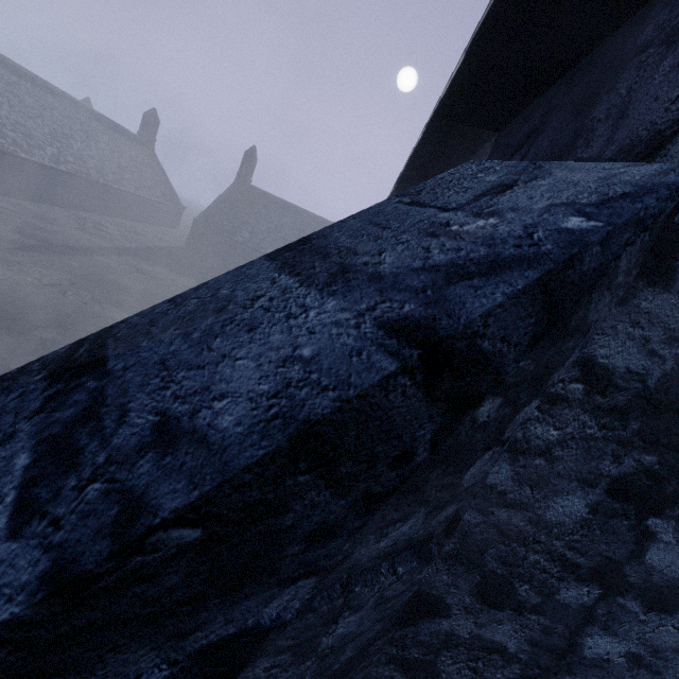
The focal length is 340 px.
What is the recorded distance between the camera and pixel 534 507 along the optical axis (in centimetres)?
110

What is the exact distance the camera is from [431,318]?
0.58 m

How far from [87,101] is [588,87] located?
85.5m

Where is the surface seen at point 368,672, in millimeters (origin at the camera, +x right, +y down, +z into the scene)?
(109, 1241, 1267)

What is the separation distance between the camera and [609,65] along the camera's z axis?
4.68 feet

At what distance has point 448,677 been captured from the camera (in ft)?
4.16

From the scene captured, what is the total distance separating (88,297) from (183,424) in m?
16.7

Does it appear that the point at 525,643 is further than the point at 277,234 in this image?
No

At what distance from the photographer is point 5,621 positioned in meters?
0.35

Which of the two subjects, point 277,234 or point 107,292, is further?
point 277,234

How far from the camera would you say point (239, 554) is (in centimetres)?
54

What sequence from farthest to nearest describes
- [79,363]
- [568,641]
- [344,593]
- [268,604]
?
[568,641], [344,593], [79,363], [268,604]

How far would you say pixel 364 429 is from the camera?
1.79 feet

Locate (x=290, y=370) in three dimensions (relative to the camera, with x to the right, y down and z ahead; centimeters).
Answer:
(-8, 5, 56)

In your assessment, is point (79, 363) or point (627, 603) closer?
point (79, 363)

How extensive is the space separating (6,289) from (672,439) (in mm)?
16479

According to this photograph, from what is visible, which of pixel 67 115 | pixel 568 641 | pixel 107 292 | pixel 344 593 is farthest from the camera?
pixel 67 115

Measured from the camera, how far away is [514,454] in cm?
106

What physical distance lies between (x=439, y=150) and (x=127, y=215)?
43457 millimetres

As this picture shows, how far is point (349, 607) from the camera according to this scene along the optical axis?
0.93 metres

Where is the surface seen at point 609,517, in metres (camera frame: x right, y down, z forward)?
(0.88, 0.58, 1.10)

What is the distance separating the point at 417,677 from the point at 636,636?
2.60 feet

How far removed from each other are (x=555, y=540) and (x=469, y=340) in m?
0.99
